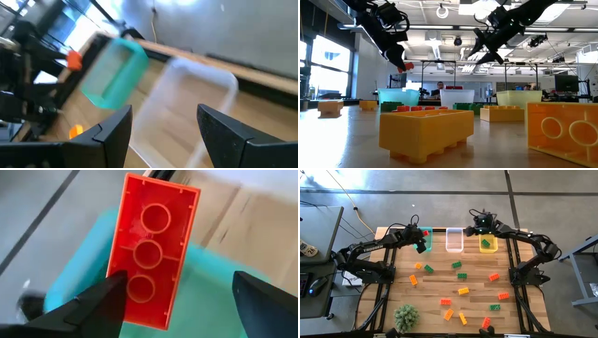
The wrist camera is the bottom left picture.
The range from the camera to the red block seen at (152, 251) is 10.7 cm.
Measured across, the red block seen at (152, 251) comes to 3.5 cm.
